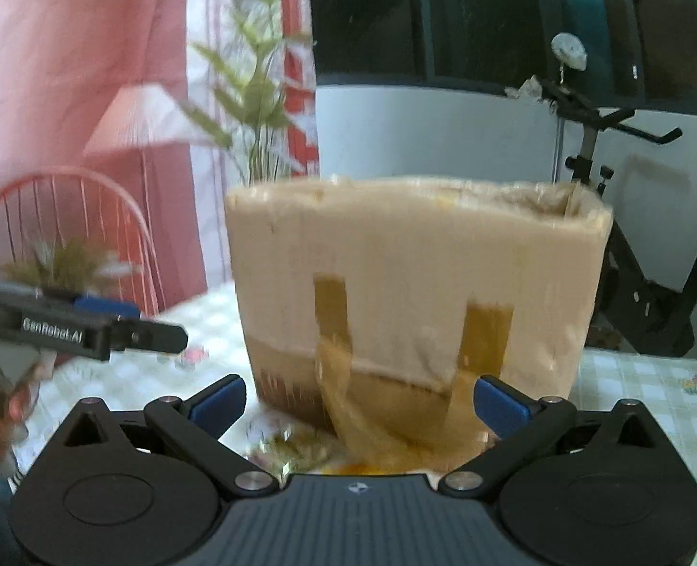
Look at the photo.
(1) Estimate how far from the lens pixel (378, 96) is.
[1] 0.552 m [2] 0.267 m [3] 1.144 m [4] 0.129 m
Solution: 3
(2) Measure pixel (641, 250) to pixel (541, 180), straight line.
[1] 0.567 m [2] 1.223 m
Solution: 1
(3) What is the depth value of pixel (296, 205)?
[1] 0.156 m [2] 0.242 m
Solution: 2
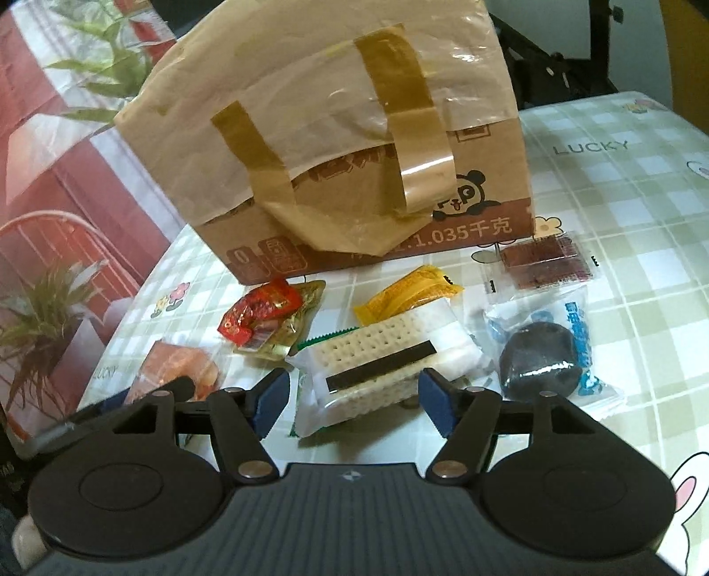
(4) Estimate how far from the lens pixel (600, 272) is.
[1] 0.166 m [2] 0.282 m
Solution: 1
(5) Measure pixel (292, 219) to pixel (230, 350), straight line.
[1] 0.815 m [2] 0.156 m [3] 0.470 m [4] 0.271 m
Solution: 2
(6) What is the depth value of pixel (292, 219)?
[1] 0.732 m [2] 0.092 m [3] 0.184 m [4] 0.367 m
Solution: 3
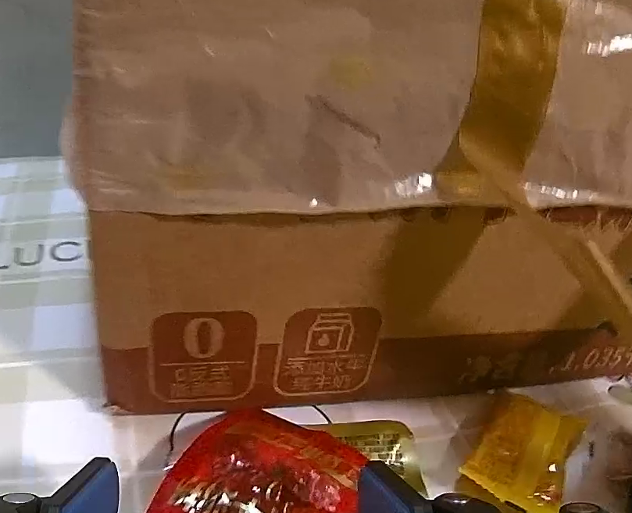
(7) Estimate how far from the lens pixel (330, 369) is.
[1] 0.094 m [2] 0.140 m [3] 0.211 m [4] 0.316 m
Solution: 3
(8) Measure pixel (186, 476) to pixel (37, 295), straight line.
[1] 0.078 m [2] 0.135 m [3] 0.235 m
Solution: 2
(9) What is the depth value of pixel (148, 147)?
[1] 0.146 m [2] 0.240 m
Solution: 1
